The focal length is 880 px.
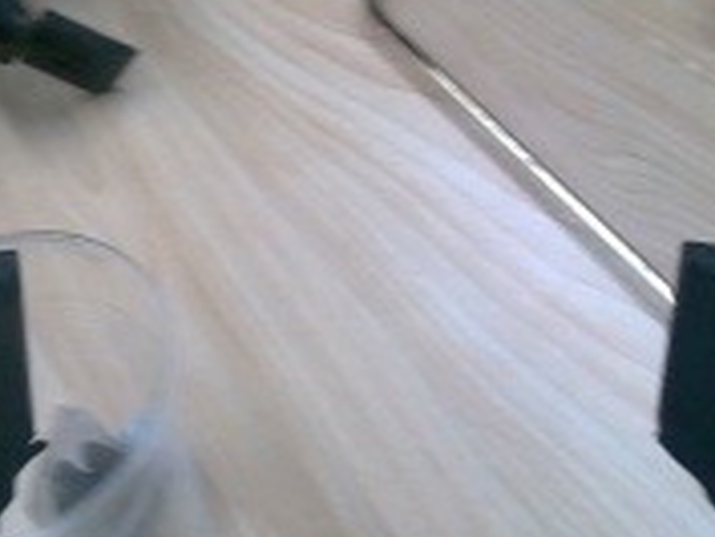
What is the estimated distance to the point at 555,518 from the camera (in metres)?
0.239

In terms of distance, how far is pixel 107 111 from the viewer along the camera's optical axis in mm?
333

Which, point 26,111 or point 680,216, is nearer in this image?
point 680,216

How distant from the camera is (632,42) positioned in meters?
0.340

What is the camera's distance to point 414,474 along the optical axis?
0.247 m

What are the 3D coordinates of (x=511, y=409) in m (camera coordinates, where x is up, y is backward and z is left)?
(-0.040, -0.257, -0.043)

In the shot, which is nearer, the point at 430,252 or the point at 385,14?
the point at 430,252

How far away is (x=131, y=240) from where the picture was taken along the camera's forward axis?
0.978 feet

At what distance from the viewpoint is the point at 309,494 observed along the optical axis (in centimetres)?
24.5

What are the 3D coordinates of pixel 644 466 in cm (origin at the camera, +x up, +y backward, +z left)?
(-5.3, -24.6, -7.6)

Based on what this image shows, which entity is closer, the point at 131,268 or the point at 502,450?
the point at 502,450

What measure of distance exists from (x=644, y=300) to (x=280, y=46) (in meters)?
0.170

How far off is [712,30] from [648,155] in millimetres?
70

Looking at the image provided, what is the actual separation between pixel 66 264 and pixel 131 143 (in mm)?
57

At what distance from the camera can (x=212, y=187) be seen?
0.309 metres

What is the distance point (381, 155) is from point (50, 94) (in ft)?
0.451

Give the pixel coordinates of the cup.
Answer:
(107, 458)

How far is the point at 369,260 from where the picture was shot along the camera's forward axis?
0.289 metres
